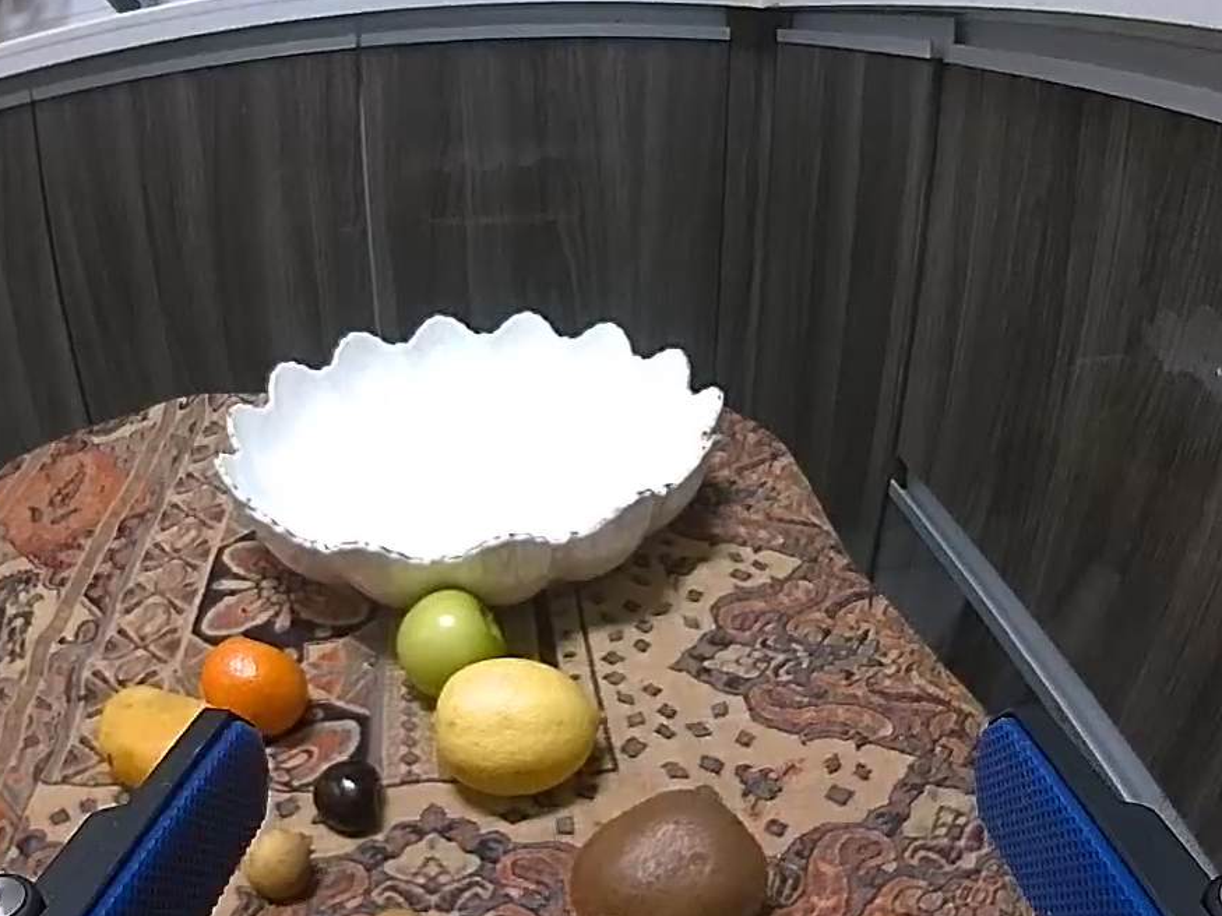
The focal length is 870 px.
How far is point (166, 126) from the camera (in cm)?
80.1
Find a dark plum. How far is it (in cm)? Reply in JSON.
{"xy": [347, 795], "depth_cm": 29.6}
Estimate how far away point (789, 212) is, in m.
0.852
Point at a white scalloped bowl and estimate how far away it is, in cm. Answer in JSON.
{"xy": [467, 462], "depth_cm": 55.4}
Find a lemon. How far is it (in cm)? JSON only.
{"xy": [513, 726], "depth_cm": 29.9}
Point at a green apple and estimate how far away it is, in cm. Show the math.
Position in the image: (448, 640)
Edge pixels: (400, 666), (489, 610)
Size in pixels = √((489 − 400)² + (666 − 610)²) = 105 px
Physical size ≈ 4.6 cm
Depth = focal length × physical size / size in pixels = 870 × 4.6 / 105 = 38.1 cm
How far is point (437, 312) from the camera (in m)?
0.954
